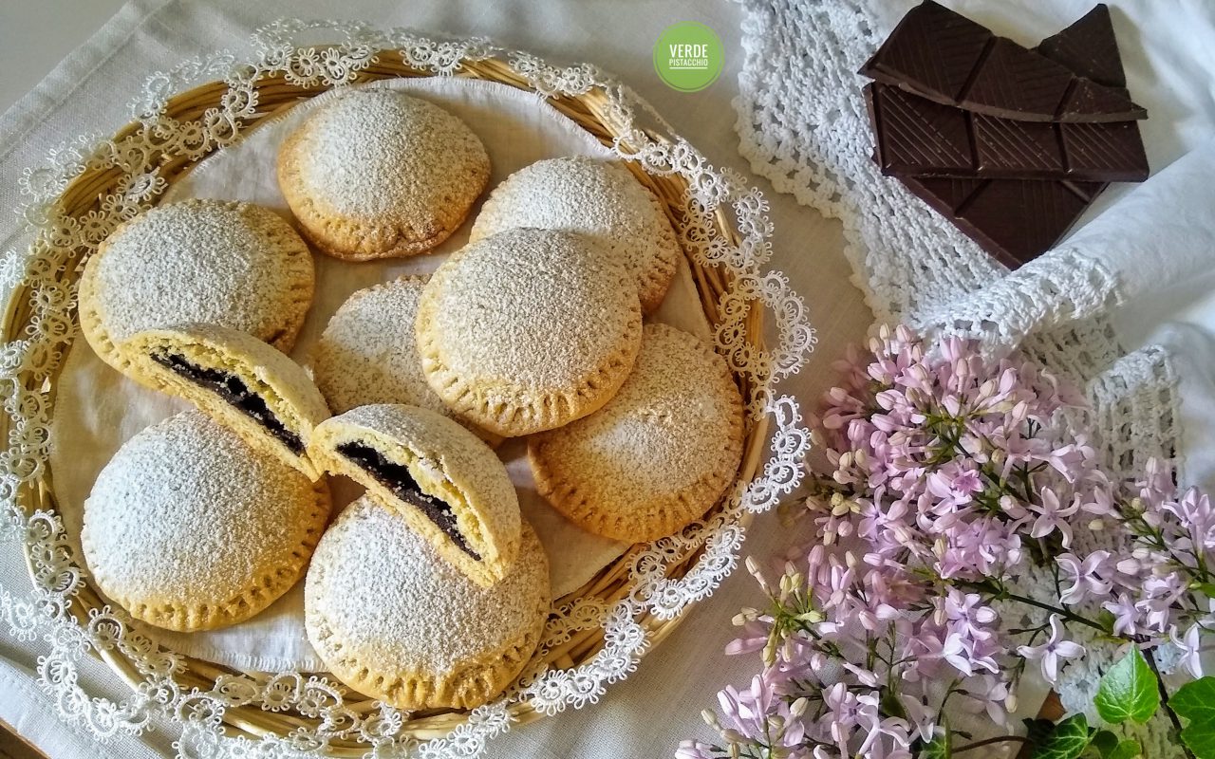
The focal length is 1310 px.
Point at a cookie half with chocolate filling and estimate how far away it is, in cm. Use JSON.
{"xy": [430, 481], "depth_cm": 39.2}
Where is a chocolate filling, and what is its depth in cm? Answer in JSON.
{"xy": [233, 396], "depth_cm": 42.0}
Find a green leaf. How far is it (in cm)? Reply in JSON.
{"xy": [1128, 690], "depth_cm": 36.5}
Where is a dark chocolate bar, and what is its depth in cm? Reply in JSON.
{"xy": [997, 143], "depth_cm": 48.4}
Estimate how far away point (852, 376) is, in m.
0.47
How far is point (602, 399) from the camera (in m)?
0.43
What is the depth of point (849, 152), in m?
0.50
